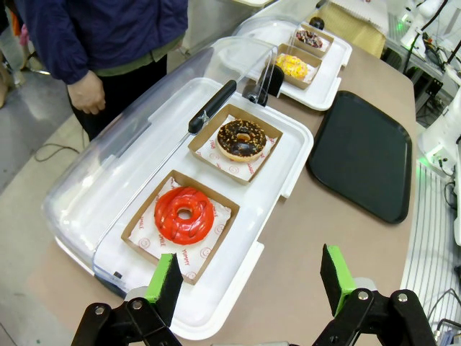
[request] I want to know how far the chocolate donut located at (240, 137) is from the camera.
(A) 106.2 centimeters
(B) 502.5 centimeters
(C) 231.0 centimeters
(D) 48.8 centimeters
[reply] D
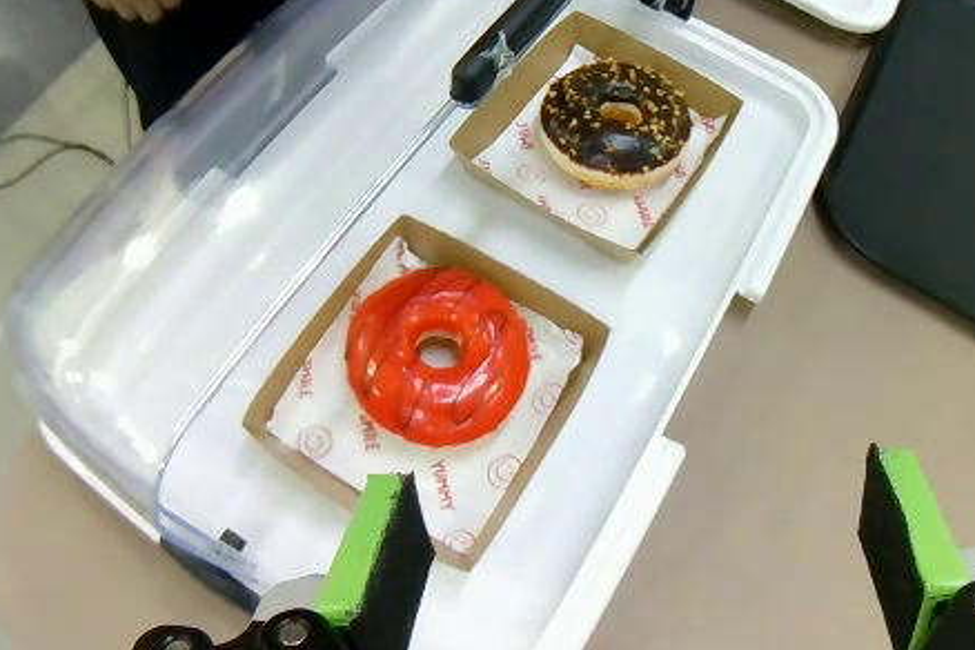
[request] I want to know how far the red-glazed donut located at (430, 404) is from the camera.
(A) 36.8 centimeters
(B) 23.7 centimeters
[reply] A
